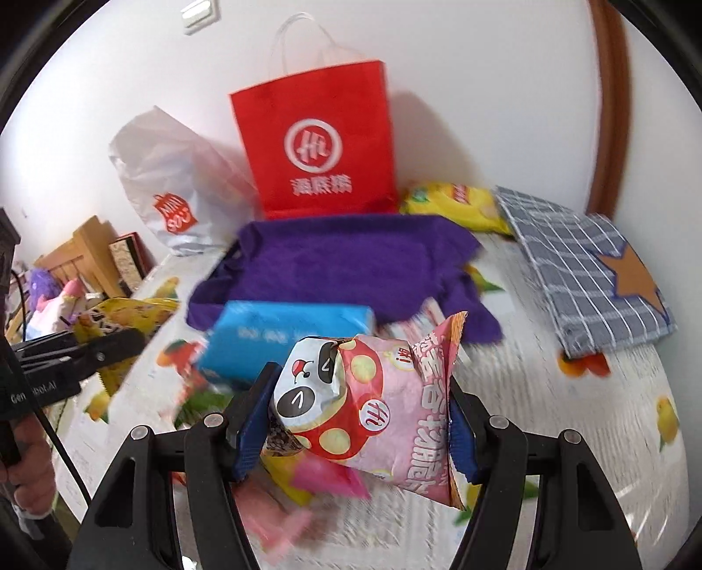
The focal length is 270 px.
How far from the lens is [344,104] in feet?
0.95

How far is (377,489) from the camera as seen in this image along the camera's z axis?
6.84 inches

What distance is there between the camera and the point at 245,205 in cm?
44.1

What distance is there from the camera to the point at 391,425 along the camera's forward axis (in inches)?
3.17

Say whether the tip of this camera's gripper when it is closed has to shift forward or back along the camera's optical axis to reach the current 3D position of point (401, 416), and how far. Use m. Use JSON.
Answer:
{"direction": "back", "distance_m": 0.047}

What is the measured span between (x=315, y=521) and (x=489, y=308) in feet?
0.92

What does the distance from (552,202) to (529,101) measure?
0.23 meters

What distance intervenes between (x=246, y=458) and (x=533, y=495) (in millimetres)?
223

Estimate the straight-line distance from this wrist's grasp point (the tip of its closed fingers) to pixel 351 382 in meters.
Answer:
0.04

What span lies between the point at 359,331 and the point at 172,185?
397 mm

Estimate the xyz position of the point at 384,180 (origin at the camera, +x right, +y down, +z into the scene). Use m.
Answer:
(0.041, -0.171, 0.366)

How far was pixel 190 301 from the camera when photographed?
30.9 cm

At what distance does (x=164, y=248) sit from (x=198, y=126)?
424 millimetres

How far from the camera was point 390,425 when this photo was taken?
8.0cm

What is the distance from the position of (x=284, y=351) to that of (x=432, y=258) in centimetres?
23.1

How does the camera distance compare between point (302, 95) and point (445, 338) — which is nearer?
point (445, 338)

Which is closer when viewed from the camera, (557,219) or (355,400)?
(355,400)

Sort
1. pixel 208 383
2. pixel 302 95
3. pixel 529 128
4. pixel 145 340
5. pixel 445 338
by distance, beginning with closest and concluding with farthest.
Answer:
pixel 445 338 < pixel 145 340 < pixel 208 383 < pixel 302 95 < pixel 529 128

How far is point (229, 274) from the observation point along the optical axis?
1.223ft

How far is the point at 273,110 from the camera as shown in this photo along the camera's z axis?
305 mm

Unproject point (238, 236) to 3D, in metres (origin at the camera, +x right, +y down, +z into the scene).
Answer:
(-0.199, -0.105, 0.418)

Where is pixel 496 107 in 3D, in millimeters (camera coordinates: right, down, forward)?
(252, -346, 348)

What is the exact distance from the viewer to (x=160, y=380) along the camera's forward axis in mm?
266

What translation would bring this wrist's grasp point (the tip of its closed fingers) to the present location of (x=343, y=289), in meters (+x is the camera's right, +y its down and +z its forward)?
(-0.017, -0.048, 0.209)

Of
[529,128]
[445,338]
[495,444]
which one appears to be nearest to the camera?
[495,444]

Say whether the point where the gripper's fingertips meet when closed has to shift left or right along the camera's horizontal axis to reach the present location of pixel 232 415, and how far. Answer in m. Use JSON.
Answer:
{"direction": "left", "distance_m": 0.040}

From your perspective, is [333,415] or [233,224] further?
[233,224]
